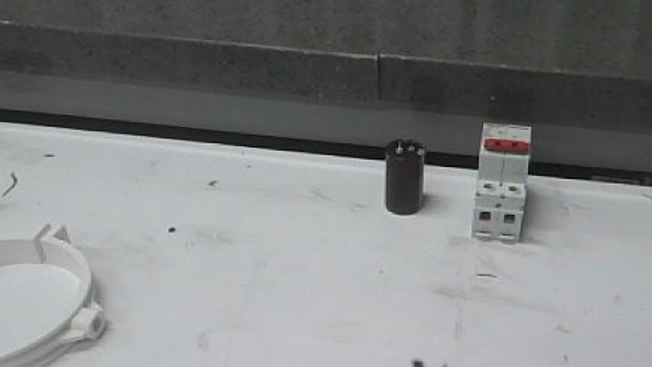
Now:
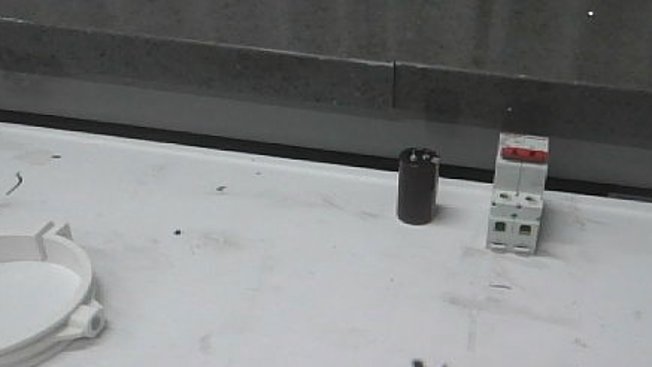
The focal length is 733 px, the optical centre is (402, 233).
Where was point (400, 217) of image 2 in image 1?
[388, 207]
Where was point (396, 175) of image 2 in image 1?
[383, 165]
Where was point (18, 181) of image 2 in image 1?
[13, 181]
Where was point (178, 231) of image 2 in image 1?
[172, 229]
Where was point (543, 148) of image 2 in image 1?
[525, 138]
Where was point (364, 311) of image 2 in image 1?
[355, 303]
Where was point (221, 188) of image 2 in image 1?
[212, 183]
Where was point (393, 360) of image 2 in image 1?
[384, 352]
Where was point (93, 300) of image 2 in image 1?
[93, 302]
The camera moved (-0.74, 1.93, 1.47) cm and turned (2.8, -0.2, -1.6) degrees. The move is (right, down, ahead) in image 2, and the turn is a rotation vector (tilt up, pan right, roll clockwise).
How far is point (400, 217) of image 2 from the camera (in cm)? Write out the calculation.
Match in image 1: (388, 207)
Lens distortion: small
With the camera's turn undone = (388, 207) rotated by (-2.8, 0.2, 1.6) degrees = (391, 242)
Shift in y = 242 - 217 = 25 px
Pixels from centre = 242 - 233 = 9 px
Depth = (focal length × move down - pixels from centre × move ahead) / shift = (733 × 1.93 - 9 × 1.47) / 25 = (1414.69 - 13.23) / 25 = 1401.46 / 25 = 56.1 cm
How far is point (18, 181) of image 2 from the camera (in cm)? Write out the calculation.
Match in image 1: (13, 181)
Lens distortion: small
With the camera's turn undone = (13, 181) rotated by (-2.8, 0.2, 1.6) degrees = (18, 206)
Shift in y = 206 - 181 = 25 px
Pixels from centre = 206 - 233 = -27 px
Depth = (focal length × move down - pixels from centre × move ahead) / shift = (733 × 1.93 - (-27) × 1.47) / 25 = (1414.69 - (-39.69)) / 25 = 1454.38 / 25 = 58.2 cm
